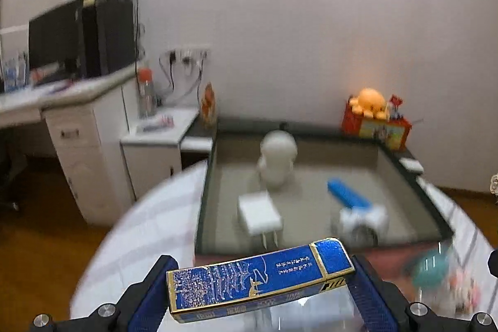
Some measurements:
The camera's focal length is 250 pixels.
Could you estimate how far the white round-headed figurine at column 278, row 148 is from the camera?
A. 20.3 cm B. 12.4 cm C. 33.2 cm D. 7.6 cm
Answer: C.
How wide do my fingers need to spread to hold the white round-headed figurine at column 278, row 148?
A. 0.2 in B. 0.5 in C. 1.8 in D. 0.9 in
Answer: C.
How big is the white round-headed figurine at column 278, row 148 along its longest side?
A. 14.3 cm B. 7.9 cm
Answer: B.
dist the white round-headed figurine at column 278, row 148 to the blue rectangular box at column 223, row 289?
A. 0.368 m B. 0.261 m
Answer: B.
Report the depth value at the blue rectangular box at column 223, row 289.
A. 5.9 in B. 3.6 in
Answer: B.
